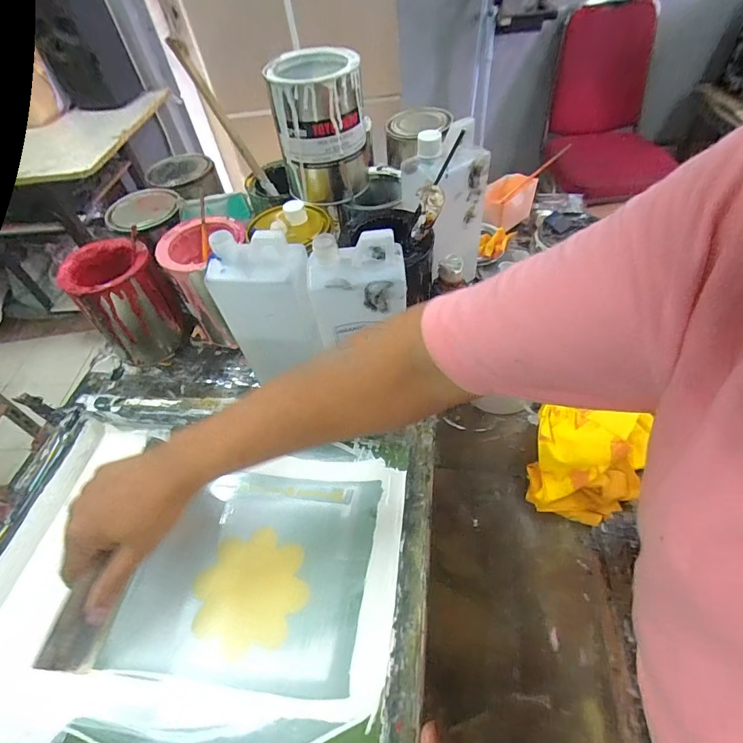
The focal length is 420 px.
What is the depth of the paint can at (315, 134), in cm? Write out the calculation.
Edges: (310, 47), (327, 205)
True size ≈ 19.7 cm
Apparent size = √((327 − 310)² + (205 − 47)²) = 159 px
Distance from the camera = focal length × true size ÷ apparent size = 420 × 19.7 ÷ 159 = 52.0 cm
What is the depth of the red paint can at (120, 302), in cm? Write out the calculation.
Edges: (81, 246), (174, 356)
True size ≈ 20.1 cm
Apparent size = √((174 − 81)² + (356 − 246)²) = 144 px
Distance from the camera = focal length × true size ÷ apparent size = 420 × 20.1 ÷ 144 = 58.6 cm
